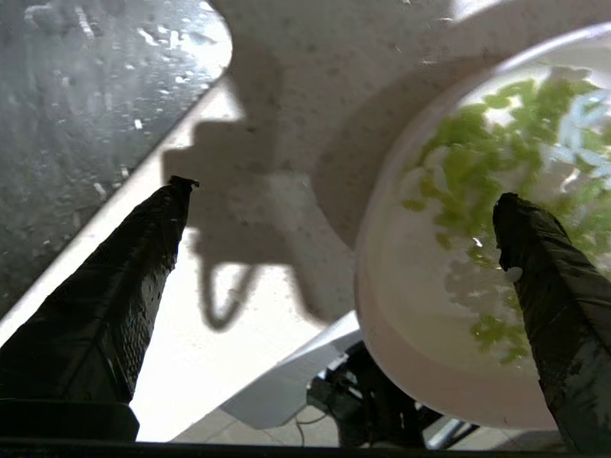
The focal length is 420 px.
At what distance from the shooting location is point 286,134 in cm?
14.4

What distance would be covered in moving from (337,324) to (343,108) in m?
0.089

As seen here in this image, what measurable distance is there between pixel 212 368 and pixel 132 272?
10.1cm

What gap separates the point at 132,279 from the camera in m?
0.101

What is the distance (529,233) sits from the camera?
0.392 feet

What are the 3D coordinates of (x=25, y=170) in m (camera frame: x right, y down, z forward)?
(-0.265, -0.056, 0.385)

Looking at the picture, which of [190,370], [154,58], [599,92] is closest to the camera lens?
[599,92]

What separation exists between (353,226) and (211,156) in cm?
5.8

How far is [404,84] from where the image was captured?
0.447ft

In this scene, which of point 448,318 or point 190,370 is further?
point 190,370

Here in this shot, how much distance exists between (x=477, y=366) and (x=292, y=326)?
0.073m

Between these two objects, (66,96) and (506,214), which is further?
(66,96)

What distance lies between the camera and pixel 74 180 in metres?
0.386

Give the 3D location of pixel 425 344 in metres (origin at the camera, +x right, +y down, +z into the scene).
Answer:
(0.043, 0.042, 0.149)

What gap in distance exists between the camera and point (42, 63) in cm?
34.1

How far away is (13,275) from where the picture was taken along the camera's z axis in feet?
1.441

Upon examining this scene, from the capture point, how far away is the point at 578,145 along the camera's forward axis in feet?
0.440

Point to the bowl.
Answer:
(398, 331)
